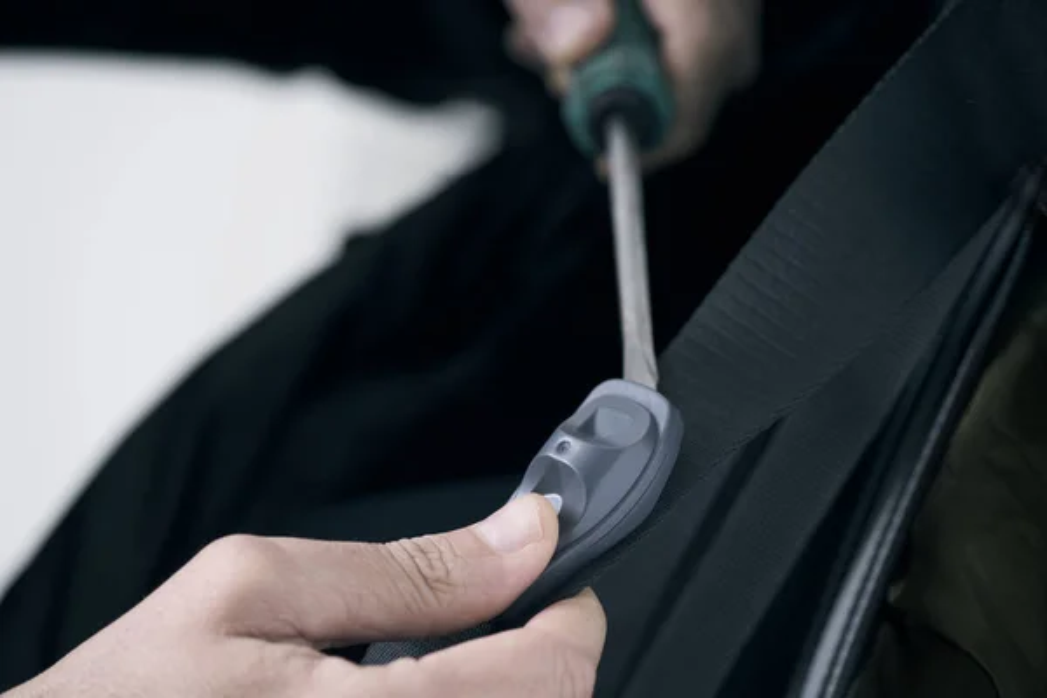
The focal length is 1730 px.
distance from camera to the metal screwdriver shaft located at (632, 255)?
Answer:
Depth: 16.1 inches.
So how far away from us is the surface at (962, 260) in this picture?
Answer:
That's 13.9 inches.
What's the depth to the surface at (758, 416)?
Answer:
13.5 inches from the camera.
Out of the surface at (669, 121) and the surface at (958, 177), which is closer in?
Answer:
Pretty sure it's the surface at (958, 177).
